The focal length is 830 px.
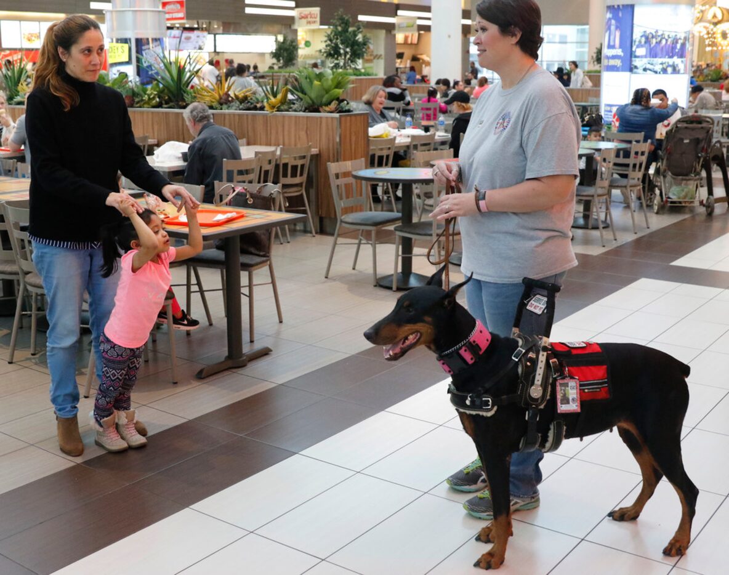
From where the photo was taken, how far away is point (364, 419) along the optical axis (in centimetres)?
370

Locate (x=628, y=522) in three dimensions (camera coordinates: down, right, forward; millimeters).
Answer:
(790, 885, 2771)

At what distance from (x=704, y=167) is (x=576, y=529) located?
7.35 m

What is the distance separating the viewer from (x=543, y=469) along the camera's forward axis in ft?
10.5

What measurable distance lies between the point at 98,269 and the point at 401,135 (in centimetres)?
646

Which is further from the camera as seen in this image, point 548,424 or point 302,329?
point 302,329

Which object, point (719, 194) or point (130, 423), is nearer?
point (130, 423)

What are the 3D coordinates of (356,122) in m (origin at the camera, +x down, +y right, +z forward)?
(-1.60, -0.08, 8.03)

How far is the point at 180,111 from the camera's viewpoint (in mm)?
9078

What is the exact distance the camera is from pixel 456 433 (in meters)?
3.54

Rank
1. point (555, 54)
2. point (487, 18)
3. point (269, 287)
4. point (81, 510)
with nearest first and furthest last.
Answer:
point (487, 18) < point (81, 510) < point (269, 287) < point (555, 54)

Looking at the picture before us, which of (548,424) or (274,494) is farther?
(274,494)

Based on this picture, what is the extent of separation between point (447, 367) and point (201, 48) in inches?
798

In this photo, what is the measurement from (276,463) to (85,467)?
753 mm

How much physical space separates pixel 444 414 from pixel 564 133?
1.73 meters

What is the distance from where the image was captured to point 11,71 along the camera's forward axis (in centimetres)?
1062

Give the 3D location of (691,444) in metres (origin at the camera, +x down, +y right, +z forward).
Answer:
(0.65, 1.35, 3.40)

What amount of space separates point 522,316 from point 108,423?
5.98 ft

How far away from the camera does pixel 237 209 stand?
4.58 metres

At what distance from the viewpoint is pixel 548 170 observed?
2.36m

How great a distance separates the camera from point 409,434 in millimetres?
3533

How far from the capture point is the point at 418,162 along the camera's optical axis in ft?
22.9

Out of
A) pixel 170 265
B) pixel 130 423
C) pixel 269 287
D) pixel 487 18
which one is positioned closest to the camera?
pixel 487 18
